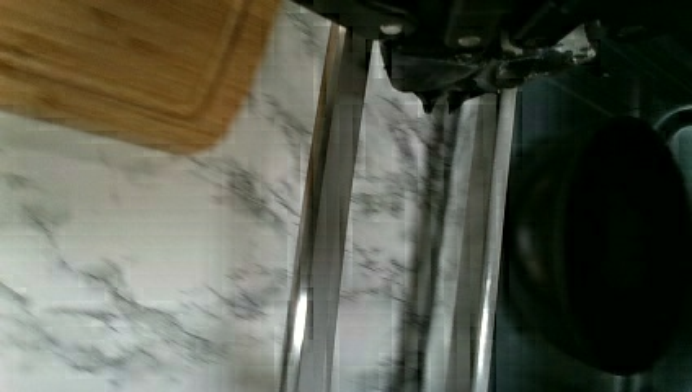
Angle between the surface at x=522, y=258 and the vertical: 16 degrees
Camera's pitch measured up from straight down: 33 degrees
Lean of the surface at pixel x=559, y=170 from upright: 13 degrees
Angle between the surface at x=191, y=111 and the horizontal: 0 degrees
